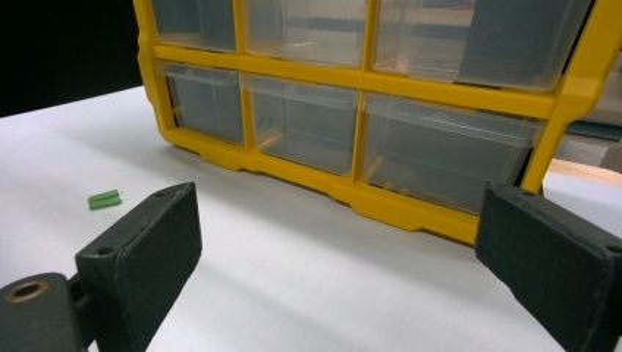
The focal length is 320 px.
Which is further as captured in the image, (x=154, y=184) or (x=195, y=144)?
(x=195, y=144)

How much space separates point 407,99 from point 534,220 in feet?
0.540

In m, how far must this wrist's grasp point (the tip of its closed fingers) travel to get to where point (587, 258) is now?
0.069

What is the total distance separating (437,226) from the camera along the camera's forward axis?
9.63 inches

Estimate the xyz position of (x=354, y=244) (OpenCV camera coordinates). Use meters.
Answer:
(0.034, 0.053, 0.247)

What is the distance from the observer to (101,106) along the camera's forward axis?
0.538 metres

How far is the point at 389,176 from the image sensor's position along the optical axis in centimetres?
26.9

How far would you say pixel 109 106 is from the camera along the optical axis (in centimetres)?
53.9

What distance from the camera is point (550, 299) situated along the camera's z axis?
7.0 centimetres

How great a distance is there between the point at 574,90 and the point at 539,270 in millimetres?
149

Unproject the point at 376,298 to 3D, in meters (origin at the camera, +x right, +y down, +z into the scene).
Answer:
(0.042, 0.079, 0.203)

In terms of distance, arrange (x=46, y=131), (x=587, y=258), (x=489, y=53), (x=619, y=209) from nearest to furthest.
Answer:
(x=587, y=258) → (x=489, y=53) → (x=619, y=209) → (x=46, y=131)

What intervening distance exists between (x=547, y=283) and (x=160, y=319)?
0.089 metres

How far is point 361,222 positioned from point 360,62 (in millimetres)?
129

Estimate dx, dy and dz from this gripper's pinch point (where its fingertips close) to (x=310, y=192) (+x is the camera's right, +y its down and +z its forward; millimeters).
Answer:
(-9, 10, 198)

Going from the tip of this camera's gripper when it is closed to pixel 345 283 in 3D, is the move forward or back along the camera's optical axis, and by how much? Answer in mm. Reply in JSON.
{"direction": "forward", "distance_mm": 101}

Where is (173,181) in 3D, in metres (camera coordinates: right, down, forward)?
(-0.141, 0.006, 0.327)

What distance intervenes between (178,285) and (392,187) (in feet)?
0.705

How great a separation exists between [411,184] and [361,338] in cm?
12.9

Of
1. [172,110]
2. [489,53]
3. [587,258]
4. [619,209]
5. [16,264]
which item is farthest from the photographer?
[172,110]

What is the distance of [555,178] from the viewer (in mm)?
339

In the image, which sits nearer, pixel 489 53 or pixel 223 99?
pixel 489 53

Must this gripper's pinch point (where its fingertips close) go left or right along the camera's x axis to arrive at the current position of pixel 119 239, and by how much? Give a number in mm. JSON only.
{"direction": "left", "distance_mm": 49}

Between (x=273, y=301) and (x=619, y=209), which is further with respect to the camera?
(x=619, y=209)

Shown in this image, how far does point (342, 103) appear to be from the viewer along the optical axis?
0.248m

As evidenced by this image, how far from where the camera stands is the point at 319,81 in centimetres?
25.4

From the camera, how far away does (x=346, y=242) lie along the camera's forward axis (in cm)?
24.8
